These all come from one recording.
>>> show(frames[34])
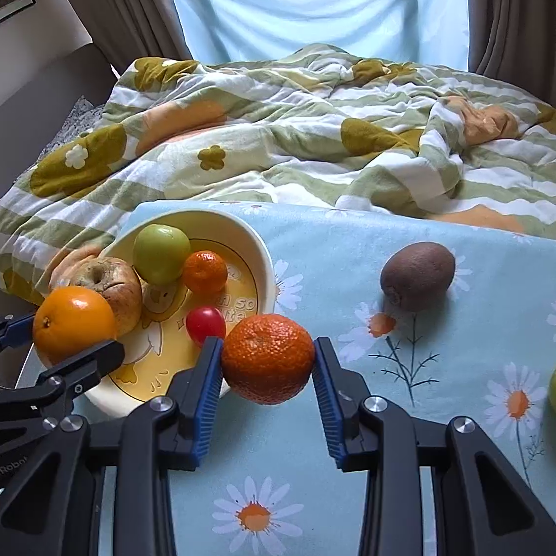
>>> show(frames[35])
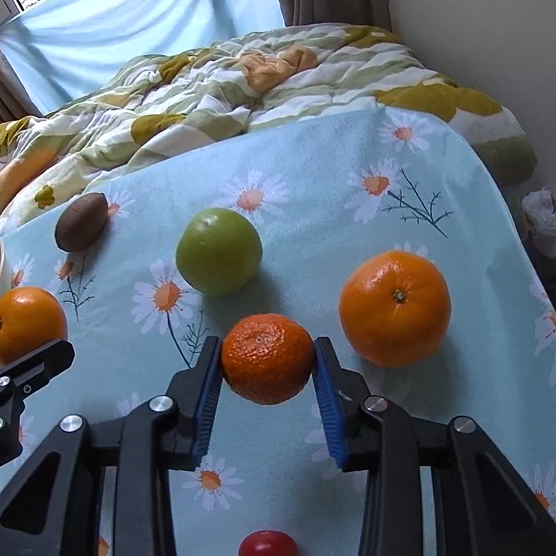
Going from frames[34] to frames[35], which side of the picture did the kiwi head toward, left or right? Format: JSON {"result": "left"}
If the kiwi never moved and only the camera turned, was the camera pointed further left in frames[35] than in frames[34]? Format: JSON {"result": "no"}
